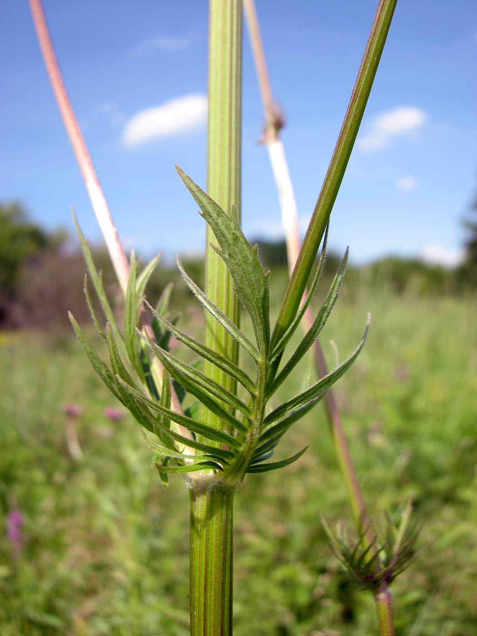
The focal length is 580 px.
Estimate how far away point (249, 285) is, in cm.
12.1
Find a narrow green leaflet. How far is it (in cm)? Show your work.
Location: (238, 261)
Opposite edges: (177, 166), (267, 353)
Span in the image = √((267 - 177)² + (353 - 166)²) = 208 px
True span ≈ 4.3 cm
Depth = focal length × true span / span in the image = 580 × 4.3 / 208 = 12.0 cm
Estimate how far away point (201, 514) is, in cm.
14.6
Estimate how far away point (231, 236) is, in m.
0.12
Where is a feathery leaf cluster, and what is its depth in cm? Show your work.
Location: (187, 378)
Opposite edges: (177, 167), (236, 485)
Span in the image = √((236 - 177)² + (485 - 167)²) = 323 px
True span ≈ 7.6 cm
Depth = focal length × true span / span in the image = 580 × 7.6 / 323 = 13.6 cm
